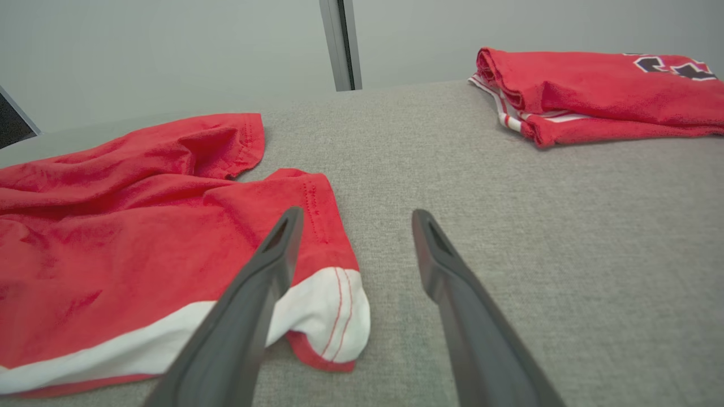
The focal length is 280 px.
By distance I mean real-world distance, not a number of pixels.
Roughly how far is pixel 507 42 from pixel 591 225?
0.551 metres

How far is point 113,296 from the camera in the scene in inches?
5.76

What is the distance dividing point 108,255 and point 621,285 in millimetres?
291

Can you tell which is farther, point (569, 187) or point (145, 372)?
point (569, 187)

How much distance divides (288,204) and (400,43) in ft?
1.799

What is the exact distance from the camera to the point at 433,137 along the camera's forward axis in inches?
9.42

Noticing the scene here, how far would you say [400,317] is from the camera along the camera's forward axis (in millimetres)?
131

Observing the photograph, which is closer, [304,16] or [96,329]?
[96,329]

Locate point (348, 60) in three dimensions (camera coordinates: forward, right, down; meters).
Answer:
(0.632, -0.022, -0.312)

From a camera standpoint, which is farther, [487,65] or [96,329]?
[487,65]

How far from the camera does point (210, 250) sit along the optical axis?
158 mm

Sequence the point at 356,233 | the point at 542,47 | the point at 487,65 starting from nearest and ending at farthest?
the point at 356,233 → the point at 487,65 → the point at 542,47

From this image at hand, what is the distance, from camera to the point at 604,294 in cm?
12.7

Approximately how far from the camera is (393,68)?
0.620m

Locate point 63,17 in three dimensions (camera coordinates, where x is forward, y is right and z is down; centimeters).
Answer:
(61.4, -69.3, -42.4)

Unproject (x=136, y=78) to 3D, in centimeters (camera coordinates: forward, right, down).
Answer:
(70.1, -57.0, -30.7)

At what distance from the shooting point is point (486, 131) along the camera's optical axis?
0.778 ft

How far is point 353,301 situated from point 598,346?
0.346 feet

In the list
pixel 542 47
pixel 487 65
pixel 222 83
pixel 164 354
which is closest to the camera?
pixel 164 354

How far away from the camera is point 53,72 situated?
0.713m

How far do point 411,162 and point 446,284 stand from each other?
0.148m

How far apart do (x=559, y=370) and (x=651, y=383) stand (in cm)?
3.4

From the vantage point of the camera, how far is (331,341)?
0.111 m
